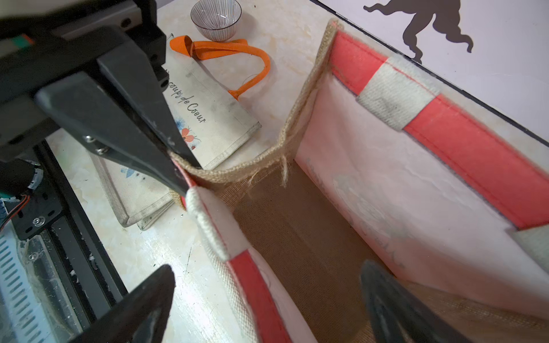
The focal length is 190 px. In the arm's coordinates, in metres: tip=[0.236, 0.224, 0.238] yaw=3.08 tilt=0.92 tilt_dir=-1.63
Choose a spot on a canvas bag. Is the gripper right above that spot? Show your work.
Canvas bag: at (294, 225)
Where the gripper would land: (268, 268)
Error right in the image ≈ 0.044 m
Error up in the image ≈ 0.061 m
Image right, in the arm's axes = (cos(yaw), sin(yaw)) = (cos(3.08), sin(3.08)) = (-0.998, 0.062)
Image up, in the arm's axes = (-sin(yaw), cos(yaw)) = (-0.062, -0.998)
Move = error right × image right + error up × image up = 0.044 × (-0.998, 0.062) + 0.061 × (-0.062, -0.998) = (-0.048, -0.058) m
Goal = tip + move = (0.236, 0.224) + (-0.048, -0.058) = (0.188, 0.166) m
Length of the move = √((-0.048)² + (-0.058)²) = 0.075 m
Lined up (within 0.02 m)? 0.075 ≥ 0.02, so no
